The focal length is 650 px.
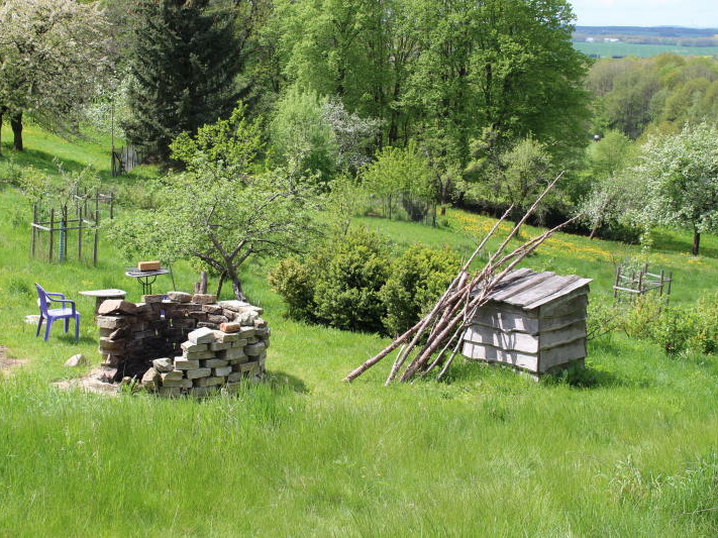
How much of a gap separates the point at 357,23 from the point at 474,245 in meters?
24.7

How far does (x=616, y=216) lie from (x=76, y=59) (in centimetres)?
3307

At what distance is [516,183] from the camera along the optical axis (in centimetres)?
3768

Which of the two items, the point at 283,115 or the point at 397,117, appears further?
the point at 397,117

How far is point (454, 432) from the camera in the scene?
6723mm

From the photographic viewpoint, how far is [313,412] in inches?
270

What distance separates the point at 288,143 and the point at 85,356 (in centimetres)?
2865

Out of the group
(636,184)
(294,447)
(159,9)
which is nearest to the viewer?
(294,447)

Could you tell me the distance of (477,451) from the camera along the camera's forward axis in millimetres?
6195

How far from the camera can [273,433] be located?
19.6 feet

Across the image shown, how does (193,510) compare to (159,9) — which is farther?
(159,9)

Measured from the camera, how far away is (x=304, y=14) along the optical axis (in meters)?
48.7

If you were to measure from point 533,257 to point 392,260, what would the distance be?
1499 cm

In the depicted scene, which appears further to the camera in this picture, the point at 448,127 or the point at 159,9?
the point at 448,127

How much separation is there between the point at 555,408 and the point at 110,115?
117 feet

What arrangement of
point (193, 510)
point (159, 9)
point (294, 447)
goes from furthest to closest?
1. point (159, 9)
2. point (294, 447)
3. point (193, 510)

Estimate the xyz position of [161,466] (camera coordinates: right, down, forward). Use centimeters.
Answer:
(-157, 157, 511)

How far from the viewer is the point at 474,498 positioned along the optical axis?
4785 mm

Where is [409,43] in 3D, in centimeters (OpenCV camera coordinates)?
(395, -1767, 5109)

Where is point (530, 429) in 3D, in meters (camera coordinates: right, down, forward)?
(1.83, 1.72, 6.99)

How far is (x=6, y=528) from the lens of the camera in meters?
3.98

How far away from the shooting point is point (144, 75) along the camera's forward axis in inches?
1378

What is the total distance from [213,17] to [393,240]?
57.9 ft
